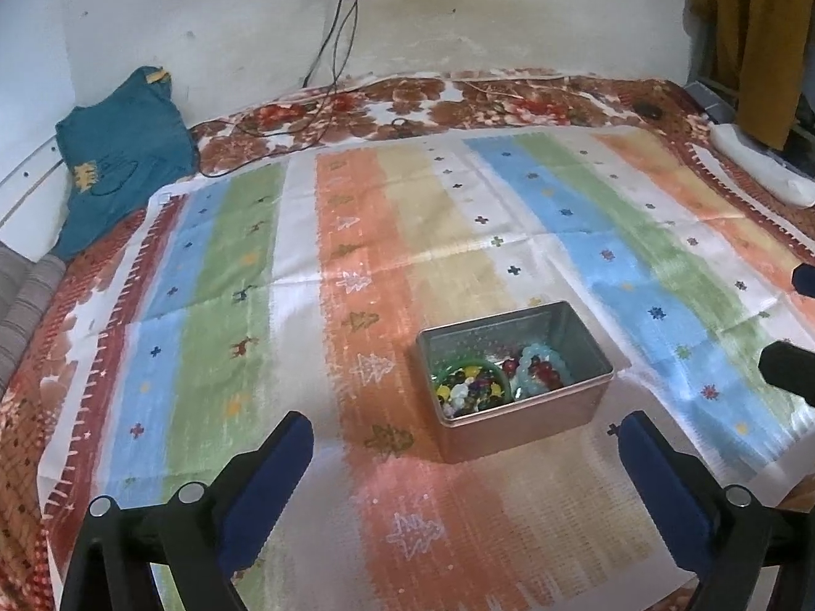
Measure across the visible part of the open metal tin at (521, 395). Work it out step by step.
True span ≈ 11.3 cm
Edge pixels: (503, 313), (531, 441)
Span in the image = √((531 − 503)² + (441 − 313)²) = 131 px
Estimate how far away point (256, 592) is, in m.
0.19
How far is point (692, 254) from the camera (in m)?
0.51
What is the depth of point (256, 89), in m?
0.82
